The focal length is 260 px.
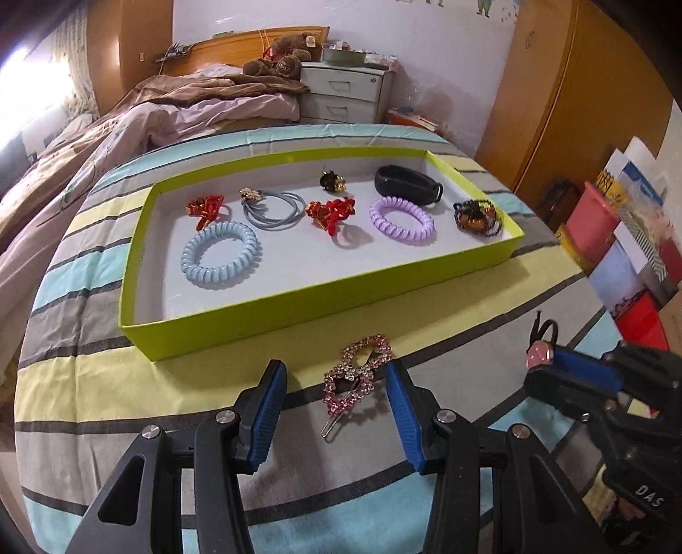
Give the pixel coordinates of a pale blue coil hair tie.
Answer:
(221, 260)

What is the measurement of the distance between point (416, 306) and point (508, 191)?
0.284 meters

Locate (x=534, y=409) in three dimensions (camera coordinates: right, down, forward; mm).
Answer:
(123, 70, 119)

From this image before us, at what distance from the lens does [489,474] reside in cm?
9.7

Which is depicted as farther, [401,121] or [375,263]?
[401,121]

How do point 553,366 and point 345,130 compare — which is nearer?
point 553,366

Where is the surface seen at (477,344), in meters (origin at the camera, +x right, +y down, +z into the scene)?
(0.087, 0.029, 0.146)

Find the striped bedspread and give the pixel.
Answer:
[106, 383]

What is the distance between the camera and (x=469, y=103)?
1.096 meters

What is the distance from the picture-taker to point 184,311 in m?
0.136

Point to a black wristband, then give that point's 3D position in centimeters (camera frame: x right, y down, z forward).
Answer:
(406, 186), at (6.1, -9.9, 21.2)

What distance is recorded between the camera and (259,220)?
0.188 meters

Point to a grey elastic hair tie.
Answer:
(273,209)

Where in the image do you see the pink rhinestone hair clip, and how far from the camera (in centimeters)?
[356, 376], 12.3 centimeters

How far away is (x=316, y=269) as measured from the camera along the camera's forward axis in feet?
0.540

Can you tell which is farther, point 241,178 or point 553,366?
point 241,178

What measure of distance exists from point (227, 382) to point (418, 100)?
1.634 m

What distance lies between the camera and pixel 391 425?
0.115 m

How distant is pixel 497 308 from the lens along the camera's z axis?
0.166m

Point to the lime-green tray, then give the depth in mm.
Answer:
[298,318], 135 mm

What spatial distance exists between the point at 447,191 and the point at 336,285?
19.8 centimetres

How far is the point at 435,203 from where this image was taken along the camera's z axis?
234 millimetres

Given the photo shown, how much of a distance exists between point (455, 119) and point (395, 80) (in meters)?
0.436
